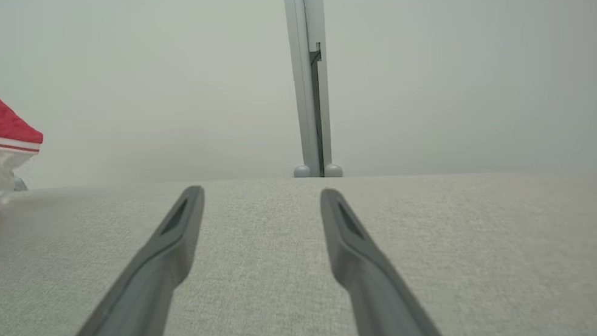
[INFO] closer to viewer point (x=527, y=305) vs point (x=413, y=58): point (x=527, y=305)
[INFO] nearer item, point (x=150, y=155) vs point (x=241, y=240): point (x=241, y=240)
[INFO] camera depth of point (x=36, y=125) (cm): 74.0
